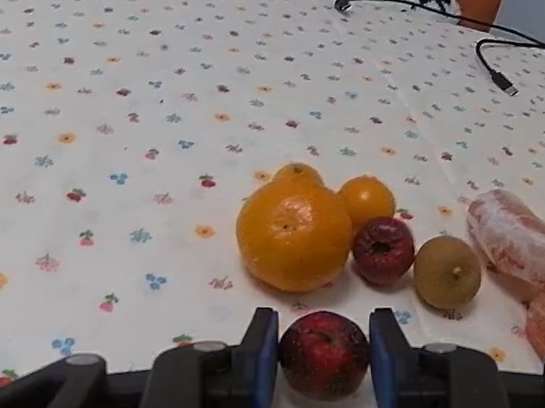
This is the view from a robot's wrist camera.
> In a re-render with exponential distance fog, which would show weaker contrast, the brown fruit near x=444, y=270 or the dark red apple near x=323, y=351?
the brown fruit
> If a depth map placed the dark red apple at the distance where the brown fruit near x=444, y=270 really is, would the mapped distance for the dark red apple be too high or too low?
too high
> Cropping away the lower part of the picture bit by bit, which of the brown fruit near x=444, y=270 or the dark red apple is the last to remain?
the brown fruit
> If the brown fruit near x=444, y=270 and the dark red apple swapped places, on which side of the brown fruit near x=444, y=270 would the dark red apple then be in the image, left or right?
right
> If an object sitting exactly at the photo's centre swapped places with the brown fruit near x=444, y=270, which way would that object move, right or left?
right
> Rotating the picture 90 degrees counterclockwise, which would sit farther right, the brown fruit near x=444, y=270 or the dark red apple?
the dark red apple
